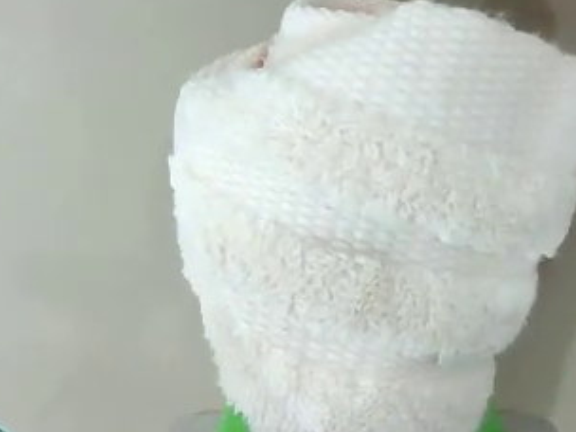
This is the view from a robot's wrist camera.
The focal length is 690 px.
> What is the distance between the camera and the point at [216, 307]? Reply in plain English.
About 11.3 cm from the camera.
> What is the distance between the camera and the point at [438, 146]? Reply in plain English.
About 9.2 cm from the camera.
> What is the distance between the camera and the point at [91, 65]? Reply in plain English.
About 19.7 cm from the camera.
> What is the distance between the camera and the point at [270, 120]? Reply in plain English.
About 9.9 cm from the camera.
> What is the distance between the camera and the point at [169, 224]? Reply in plain English.
About 20.6 cm from the camera.
> What is the distance between the camera and the point at [129, 270]? Reply in plain English.
About 22.3 cm from the camera.
> Distance from camera to the point at [239, 368]: does it exceed 8 cm?
yep
> What's the distance between the point at [239, 368] and the point at [129, 270]? Reply in plain English.
It's about 11.9 cm.
